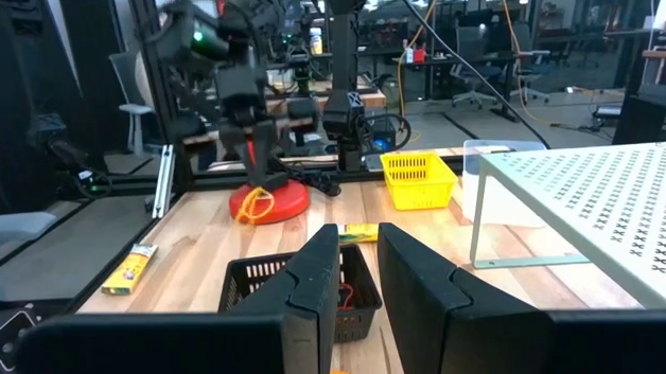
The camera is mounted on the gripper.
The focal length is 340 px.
Q: camera to pixel column 351, row 191 distance pls
A: Approx. 69.4 centimeters
Q: Any idea how far pixel column 83, row 99 is from pixel column 351, row 191?
A: Approx. 361.1 centimeters
Q: Is pixel column 315, row 246 or is pixel column 650, row 81 the farther one from the camera?
A: Pixel column 650, row 81
Q: Okay, pixel column 410, row 213 versus pixel column 83, row 99: which one's closer to the camera?
A: Pixel column 410, row 213
Q: Let me check the distance from pixel column 327, row 189 to pixel column 632, row 94.
A: Approx. 346.5 centimeters
Q: is pixel column 327, row 189 nearer to camera compared to pixel column 632, row 94
A: Yep
